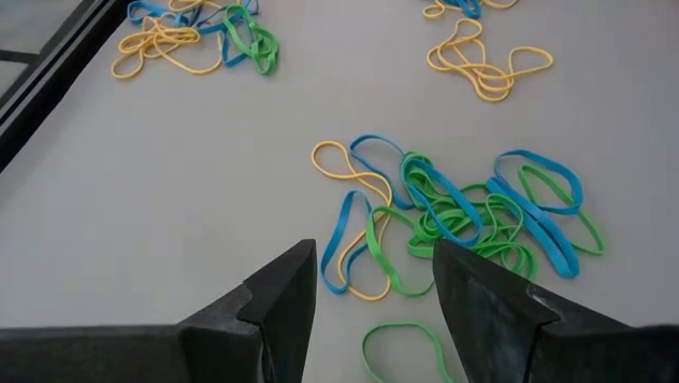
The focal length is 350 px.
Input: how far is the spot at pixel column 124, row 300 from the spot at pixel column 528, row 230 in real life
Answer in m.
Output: Roughly 0.281m in a straight line.
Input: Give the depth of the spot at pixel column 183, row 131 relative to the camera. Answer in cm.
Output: The camera is 30.1cm from the spot at pixel column 183, row 131.
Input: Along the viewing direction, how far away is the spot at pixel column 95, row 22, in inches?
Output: I'd estimate 14.1in.
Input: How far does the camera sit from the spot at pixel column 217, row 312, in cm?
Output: It's about 6.3cm away.
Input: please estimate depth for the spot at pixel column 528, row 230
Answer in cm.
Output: The camera is 24.3cm from the spot at pixel column 528, row 230.
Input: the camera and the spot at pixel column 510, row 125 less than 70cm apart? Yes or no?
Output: yes
